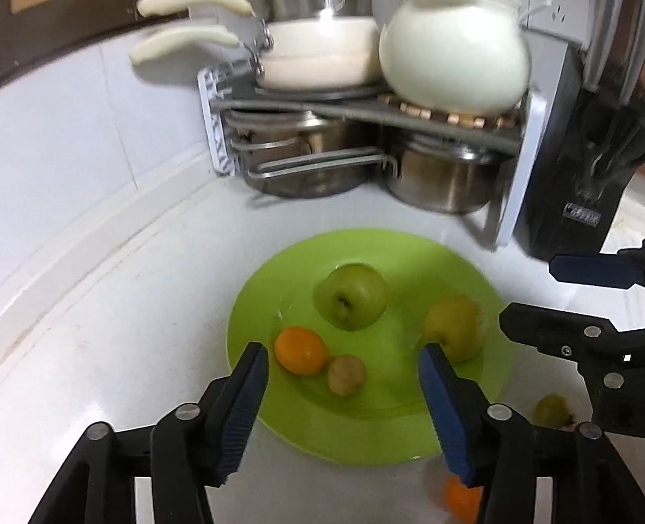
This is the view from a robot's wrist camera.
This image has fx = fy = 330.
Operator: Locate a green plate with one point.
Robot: (294,426)
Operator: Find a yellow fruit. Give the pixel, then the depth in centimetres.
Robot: (454,328), 20 centimeters
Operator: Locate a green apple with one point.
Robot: (351,296)
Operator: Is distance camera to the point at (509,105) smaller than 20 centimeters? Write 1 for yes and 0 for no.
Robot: 0
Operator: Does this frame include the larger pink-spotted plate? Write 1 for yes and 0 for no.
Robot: 0
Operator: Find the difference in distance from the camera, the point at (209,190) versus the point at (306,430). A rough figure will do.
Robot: The point at (209,190) sits 27 centimeters further back.
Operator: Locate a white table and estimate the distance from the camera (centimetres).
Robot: (81,331), 27 centimeters
